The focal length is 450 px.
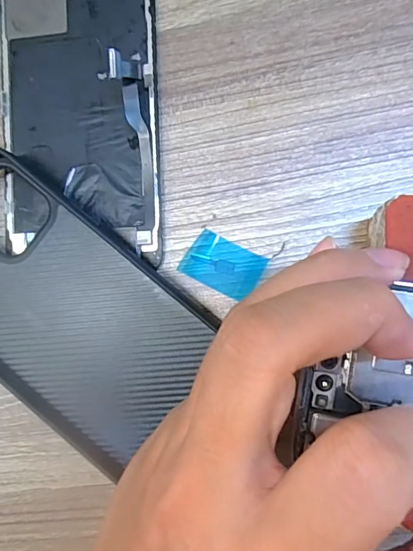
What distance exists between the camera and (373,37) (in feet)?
0.65

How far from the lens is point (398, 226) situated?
0.15 m

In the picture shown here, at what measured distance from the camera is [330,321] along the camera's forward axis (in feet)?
0.35

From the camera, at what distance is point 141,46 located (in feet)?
0.69

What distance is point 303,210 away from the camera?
0.652 ft

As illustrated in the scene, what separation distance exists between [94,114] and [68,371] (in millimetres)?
120

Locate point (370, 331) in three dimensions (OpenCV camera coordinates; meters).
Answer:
(0.041, 0.014, 0.111)

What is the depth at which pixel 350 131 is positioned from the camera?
0.20 m

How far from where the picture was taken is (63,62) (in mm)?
216

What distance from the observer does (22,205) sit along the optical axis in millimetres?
216

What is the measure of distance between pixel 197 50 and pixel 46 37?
0.07 m

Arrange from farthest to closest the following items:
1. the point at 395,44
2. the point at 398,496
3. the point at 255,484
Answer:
the point at 395,44, the point at 255,484, the point at 398,496

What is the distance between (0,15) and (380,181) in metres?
0.19

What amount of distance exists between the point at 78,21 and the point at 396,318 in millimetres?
197

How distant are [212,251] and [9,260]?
92 millimetres

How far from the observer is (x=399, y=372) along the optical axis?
0.14 metres

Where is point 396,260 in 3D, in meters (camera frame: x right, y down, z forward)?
(0.059, -0.004, 0.140)

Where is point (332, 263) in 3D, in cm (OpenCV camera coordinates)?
(3.7, -0.3, 13.2)

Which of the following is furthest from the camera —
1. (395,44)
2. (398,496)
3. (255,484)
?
(395,44)

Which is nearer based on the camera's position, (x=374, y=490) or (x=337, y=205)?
(x=374, y=490)

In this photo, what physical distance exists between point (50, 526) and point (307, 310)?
174 mm

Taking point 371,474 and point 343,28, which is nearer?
point 371,474

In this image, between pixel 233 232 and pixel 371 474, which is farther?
pixel 233 232
